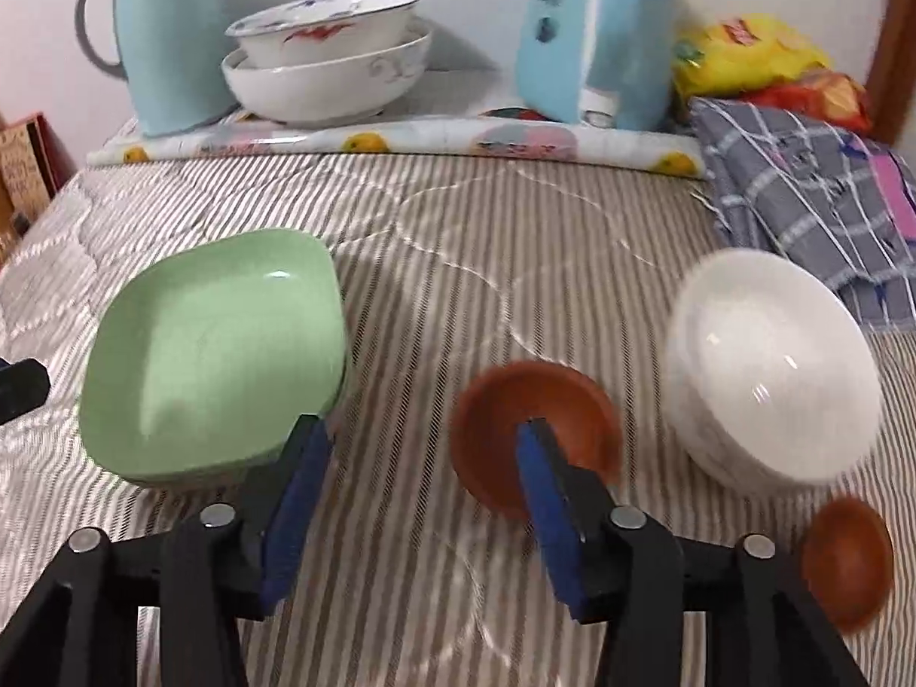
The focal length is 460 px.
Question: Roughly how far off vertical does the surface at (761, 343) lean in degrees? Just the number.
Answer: 52

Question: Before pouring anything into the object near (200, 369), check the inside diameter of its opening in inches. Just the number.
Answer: 6

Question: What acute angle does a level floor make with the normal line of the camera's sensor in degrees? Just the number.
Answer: 55

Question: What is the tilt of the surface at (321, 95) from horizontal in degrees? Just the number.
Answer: 75

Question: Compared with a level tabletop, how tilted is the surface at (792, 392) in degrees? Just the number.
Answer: 38

